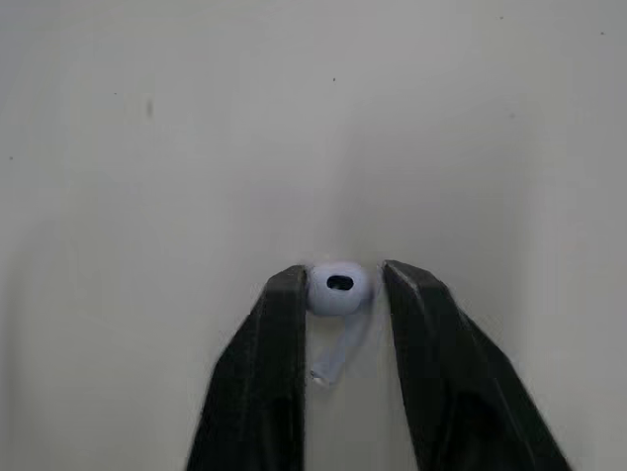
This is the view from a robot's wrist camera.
Prompt: Give me the range from the camera to point x=546, y=252. Report lengths in centimetres.
Response: 9.9 cm

Prompt: What's the 3D distance point x=392, y=351 to point x=276, y=264 (centimetres)?
Response: 3.8 cm

Prompt: How far do you reckon point x=361, y=147 is from point x=349, y=200 (centimetres)?
Response: 1.4 cm

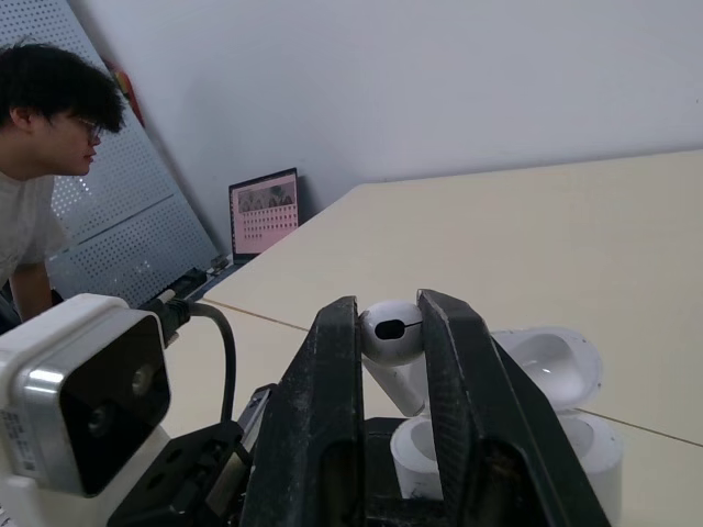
Prompt: Give me the range from the camera to point x=259, y=329. Report lengths in centimetres.
Response: 50.8 cm

Prompt: What's the 3D distance point x=547, y=412 to point x=259, y=329 (centimetres)?
Response: 47.0 cm

Prompt: How far do you reckon point x=149, y=328 is from point x=328, y=322 (centimetres)?
Response: 7.6 cm

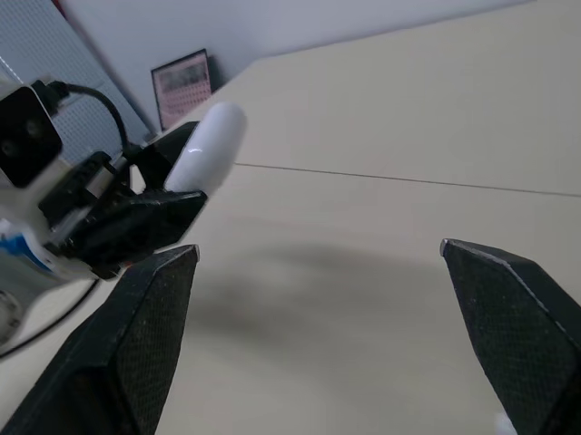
Prompt: Give me the range from the camera to point x=468, y=260. Report lengths in centimetres.
Response: 8.9 cm

Prompt: What's the 3D distance point x=468, y=260 to point x=467, y=195 (centimetres)?
Response: 20.6 cm

Prompt: How far do you reckon point x=516, y=372 is from point x=10, y=226 (centimetres)?
Response: 24.4 cm

